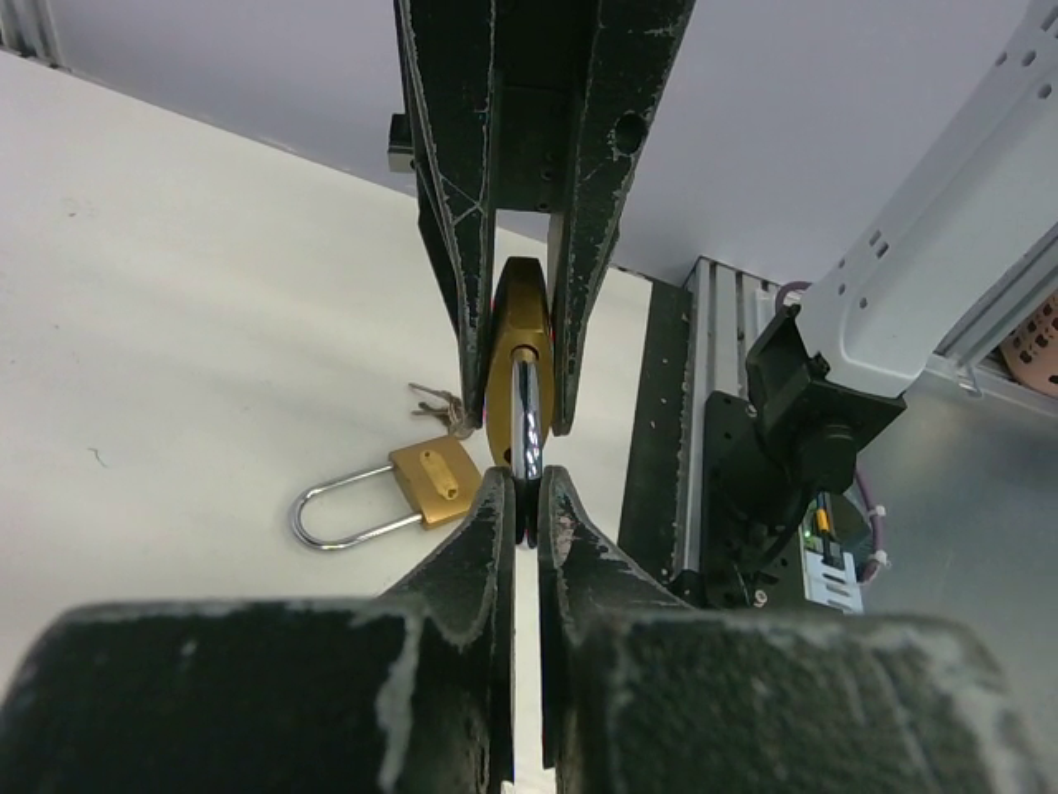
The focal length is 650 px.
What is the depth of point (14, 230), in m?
0.457
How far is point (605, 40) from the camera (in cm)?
13.7
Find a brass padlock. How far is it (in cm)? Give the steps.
Location: (438, 478)
Edges: (291, 530), (476, 468)
Size in pixels = √((476 − 291)² + (530 − 468)²) = 195 px
True size ≈ 11.3 cm
Depth = focal length × true size / size in pixels = 650 × 11.3 / 195 = 37.7 cm
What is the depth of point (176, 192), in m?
0.532
